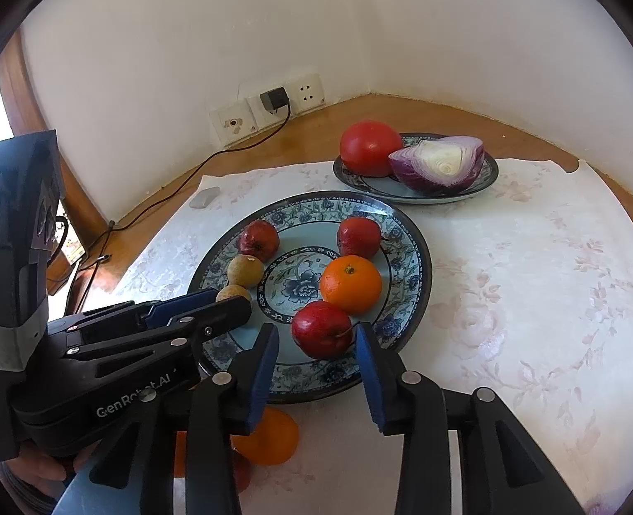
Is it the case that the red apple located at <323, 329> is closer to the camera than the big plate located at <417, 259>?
Yes
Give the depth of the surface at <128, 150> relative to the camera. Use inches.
15.7 in.
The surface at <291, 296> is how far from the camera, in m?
Its depth is about 0.171 m.
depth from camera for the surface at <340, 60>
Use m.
Maybe 0.500 m.
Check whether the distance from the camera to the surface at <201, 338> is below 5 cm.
No
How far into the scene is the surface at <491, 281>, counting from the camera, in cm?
It's roughly 13.9 cm from the lens.
